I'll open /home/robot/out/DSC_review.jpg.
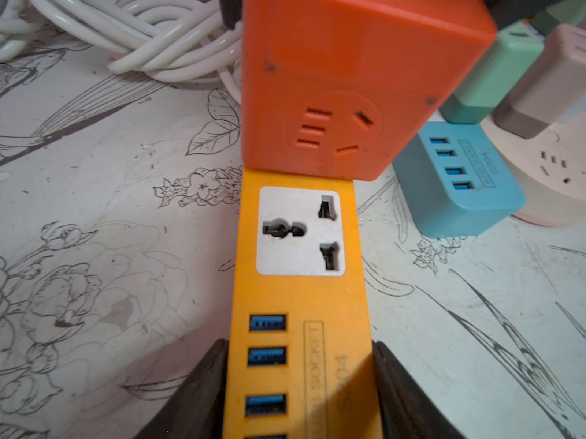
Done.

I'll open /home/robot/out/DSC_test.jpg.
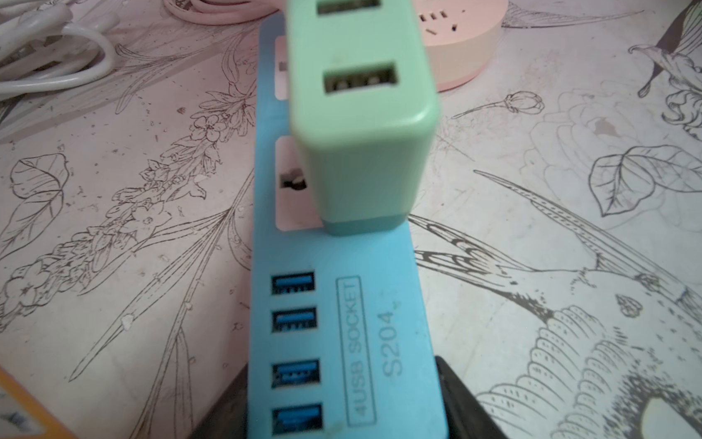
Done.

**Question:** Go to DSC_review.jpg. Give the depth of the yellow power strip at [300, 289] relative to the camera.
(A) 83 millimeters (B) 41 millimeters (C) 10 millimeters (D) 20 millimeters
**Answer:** A

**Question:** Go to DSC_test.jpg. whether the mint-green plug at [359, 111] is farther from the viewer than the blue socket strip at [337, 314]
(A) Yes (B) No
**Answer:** B

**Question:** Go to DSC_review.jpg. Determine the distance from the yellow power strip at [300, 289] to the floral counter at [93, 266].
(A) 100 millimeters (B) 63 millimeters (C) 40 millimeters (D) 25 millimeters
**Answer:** A

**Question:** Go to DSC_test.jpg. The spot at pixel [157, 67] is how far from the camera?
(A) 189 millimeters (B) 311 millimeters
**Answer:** A

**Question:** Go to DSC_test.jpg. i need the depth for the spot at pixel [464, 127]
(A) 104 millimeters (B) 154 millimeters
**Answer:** B

